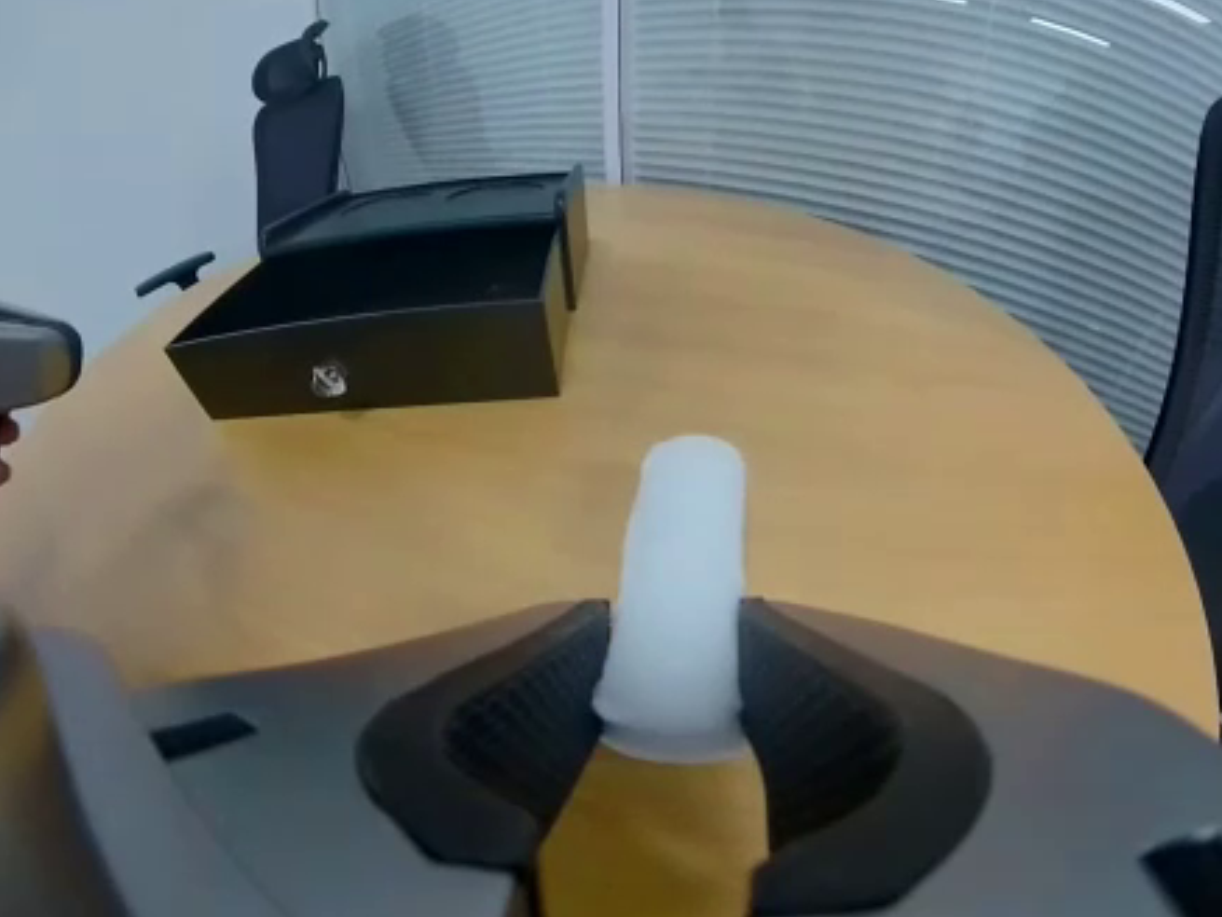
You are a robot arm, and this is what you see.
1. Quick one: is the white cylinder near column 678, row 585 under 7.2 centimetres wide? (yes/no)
Yes
